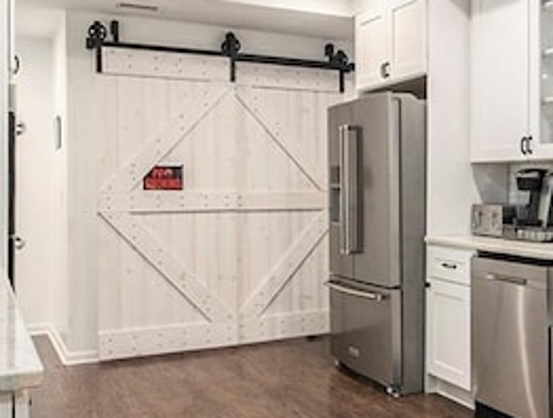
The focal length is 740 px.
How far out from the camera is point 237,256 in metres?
5.79

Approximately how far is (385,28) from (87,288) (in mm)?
2760

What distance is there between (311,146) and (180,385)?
2.20m

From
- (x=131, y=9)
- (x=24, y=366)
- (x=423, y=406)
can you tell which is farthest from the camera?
(x=131, y=9)

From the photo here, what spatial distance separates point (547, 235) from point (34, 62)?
15.1 feet

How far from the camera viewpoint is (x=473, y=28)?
4.25 m

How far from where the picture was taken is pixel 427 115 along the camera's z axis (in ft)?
14.0

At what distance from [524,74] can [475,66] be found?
1.48ft

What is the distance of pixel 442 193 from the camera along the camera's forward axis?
4279mm

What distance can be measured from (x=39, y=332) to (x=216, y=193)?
6.71 ft

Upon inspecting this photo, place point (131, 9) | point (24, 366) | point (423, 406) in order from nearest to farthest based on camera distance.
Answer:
point (24, 366)
point (423, 406)
point (131, 9)

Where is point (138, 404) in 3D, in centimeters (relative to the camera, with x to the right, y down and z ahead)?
(-74, 109, 437)

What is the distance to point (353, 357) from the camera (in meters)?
4.68

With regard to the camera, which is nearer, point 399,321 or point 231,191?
point 399,321

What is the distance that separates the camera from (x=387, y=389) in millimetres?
4330

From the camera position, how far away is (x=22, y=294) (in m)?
6.55

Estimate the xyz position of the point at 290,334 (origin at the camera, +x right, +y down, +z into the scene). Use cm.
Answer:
(13, 100, 597)

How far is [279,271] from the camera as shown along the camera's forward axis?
5.92 meters

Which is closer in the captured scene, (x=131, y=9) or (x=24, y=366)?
(x=24, y=366)

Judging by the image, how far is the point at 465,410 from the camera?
12.9ft

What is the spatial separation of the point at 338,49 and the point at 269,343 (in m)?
2.46

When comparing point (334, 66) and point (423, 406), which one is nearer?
point (423, 406)

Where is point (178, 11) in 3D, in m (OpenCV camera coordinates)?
(-0.66, -1.39, 5.35)
